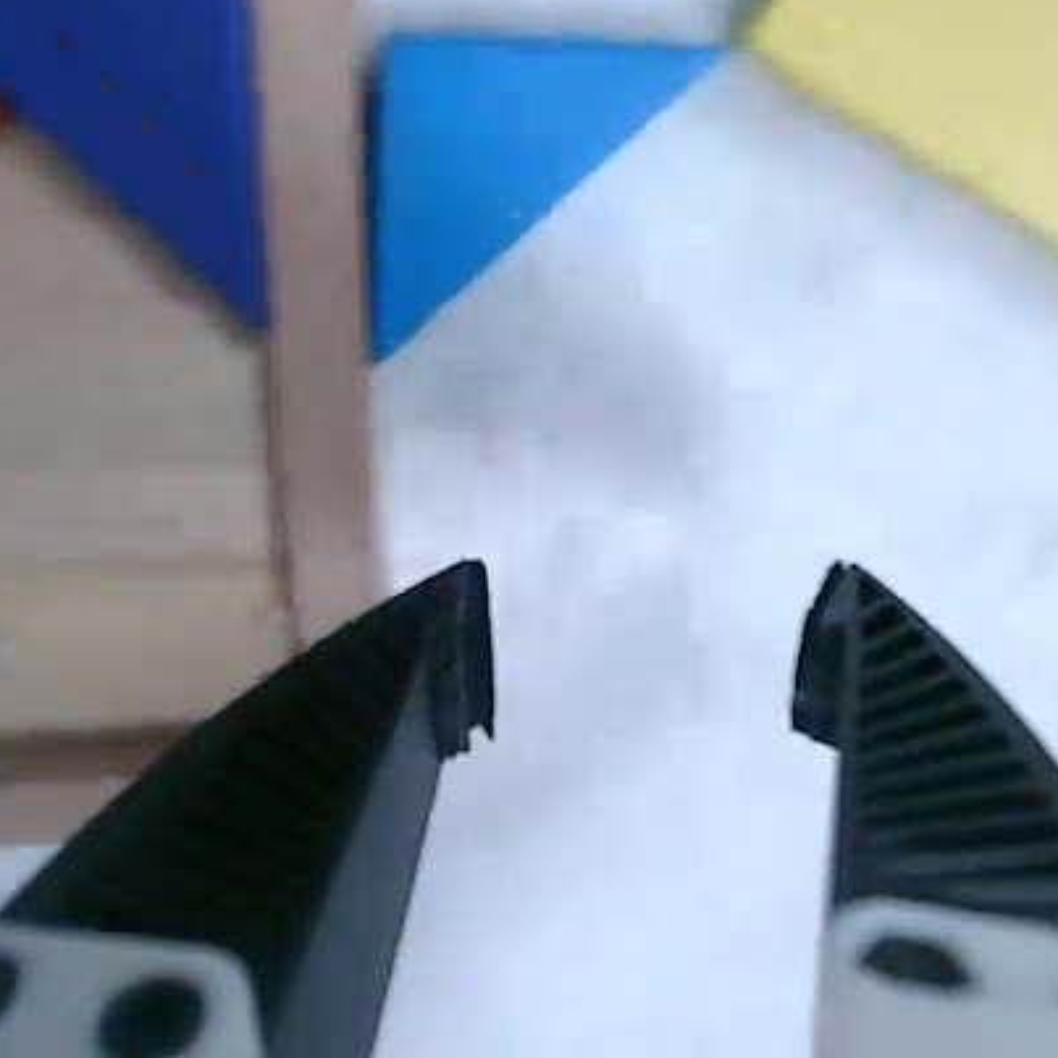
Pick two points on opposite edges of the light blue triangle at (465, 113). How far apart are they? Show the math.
Physical span ≈ 2.3 cm
Opposite edges: (397, 35), (550, 208)
Span in pixels = sqrt((550 - 397)^2 + (208 - 35)^2) = 231 px
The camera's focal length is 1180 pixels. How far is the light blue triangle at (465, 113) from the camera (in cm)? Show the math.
Depth = focal length * physical span / span in pixels = 1180 * 2.3 / 231 = 11.7 cm
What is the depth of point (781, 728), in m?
0.155
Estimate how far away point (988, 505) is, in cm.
14.3
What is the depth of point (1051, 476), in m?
0.142
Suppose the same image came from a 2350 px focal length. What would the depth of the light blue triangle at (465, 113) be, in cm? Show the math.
Depth = focal length * physical span / span in pixels = 2350 * 2.3 / 231 = 23.4 cm
